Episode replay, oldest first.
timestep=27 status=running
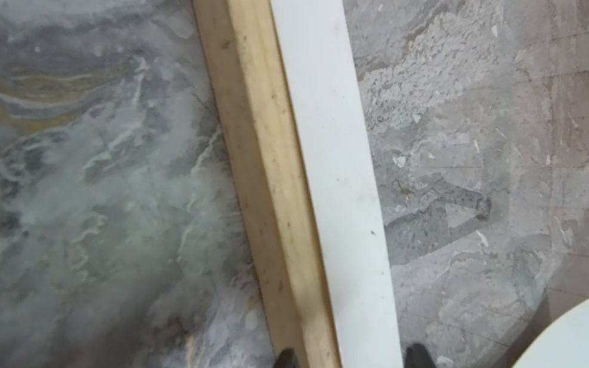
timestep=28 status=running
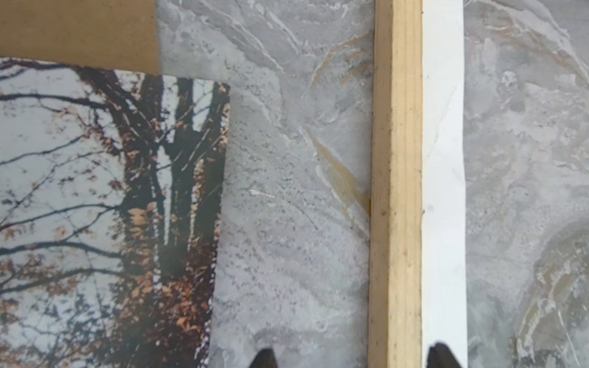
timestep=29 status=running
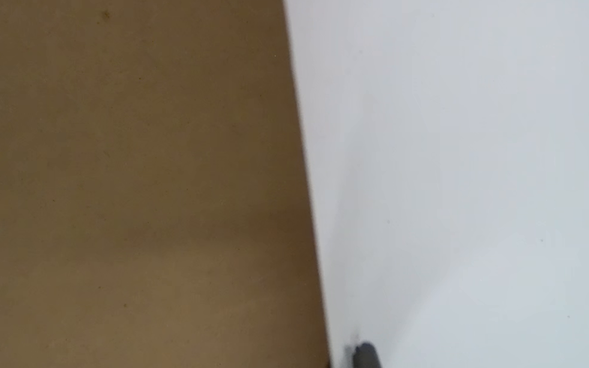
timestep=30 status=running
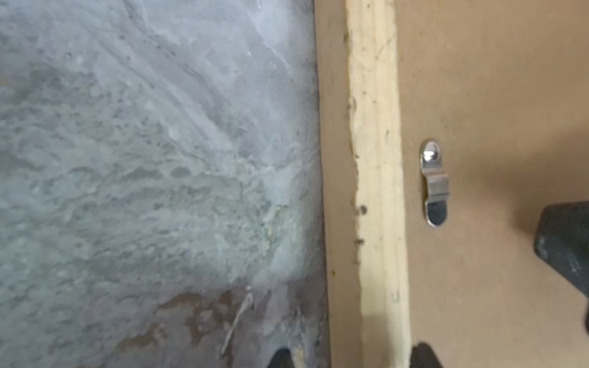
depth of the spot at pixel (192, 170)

10.6 centimeters

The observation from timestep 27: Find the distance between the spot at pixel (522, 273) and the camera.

21.1 centimeters

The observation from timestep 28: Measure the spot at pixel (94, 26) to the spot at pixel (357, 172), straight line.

11.2 centimeters

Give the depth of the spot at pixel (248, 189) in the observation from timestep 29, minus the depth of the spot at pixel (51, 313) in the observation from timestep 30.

6.1 centimeters

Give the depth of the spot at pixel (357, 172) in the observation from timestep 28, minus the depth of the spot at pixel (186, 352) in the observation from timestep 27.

5.6 centimeters

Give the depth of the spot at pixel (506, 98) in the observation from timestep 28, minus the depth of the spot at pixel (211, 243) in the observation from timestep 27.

6.9 centimeters

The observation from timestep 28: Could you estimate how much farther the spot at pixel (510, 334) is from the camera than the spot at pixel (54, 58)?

3.0 centimeters

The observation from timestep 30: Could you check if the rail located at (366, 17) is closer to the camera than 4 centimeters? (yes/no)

No

